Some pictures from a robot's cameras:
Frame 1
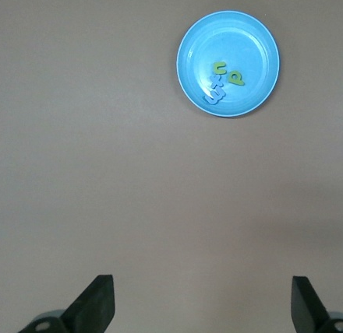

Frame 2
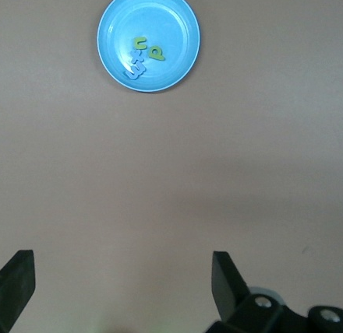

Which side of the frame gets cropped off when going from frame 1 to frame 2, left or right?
Left

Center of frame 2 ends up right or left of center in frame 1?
Right

